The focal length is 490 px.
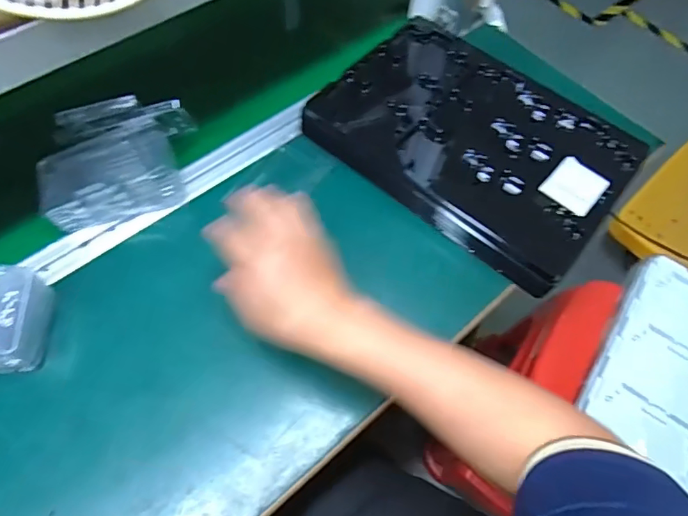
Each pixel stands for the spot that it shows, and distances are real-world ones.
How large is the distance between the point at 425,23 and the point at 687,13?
87.06 inches

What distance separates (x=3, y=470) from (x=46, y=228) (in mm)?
245

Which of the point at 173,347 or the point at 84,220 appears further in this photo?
the point at 84,220

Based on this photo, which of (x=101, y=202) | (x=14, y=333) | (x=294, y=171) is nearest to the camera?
(x=14, y=333)

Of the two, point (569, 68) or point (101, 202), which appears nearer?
point (101, 202)

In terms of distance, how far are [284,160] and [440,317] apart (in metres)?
0.248

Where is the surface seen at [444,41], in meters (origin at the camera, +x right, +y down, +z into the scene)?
(0.128, -0.278, 0.628)

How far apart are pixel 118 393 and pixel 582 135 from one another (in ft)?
1.832

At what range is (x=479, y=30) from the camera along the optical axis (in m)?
0.692

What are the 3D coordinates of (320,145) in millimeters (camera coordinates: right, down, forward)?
(-28, -133, 582)

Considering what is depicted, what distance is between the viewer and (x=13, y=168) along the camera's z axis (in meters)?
0.594

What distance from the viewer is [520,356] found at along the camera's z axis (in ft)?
2.613

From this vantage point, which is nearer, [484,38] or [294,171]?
[294,171]

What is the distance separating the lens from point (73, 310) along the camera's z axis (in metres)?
0.467

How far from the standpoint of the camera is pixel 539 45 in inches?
75.10

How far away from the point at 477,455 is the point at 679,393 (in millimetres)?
423

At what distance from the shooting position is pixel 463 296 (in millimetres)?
509

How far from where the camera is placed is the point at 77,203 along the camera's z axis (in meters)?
0.475

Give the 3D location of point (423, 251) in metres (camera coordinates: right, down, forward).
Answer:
(0.088, -0.007, 0.543)

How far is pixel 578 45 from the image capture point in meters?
1.879

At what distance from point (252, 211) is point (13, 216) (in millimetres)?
389

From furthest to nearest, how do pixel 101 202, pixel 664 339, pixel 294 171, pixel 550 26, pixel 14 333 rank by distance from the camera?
pixel 550 26
pixel 664 339
pixel 294 171
pixel 101 202
pixel 14 333

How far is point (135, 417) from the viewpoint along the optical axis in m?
0.427
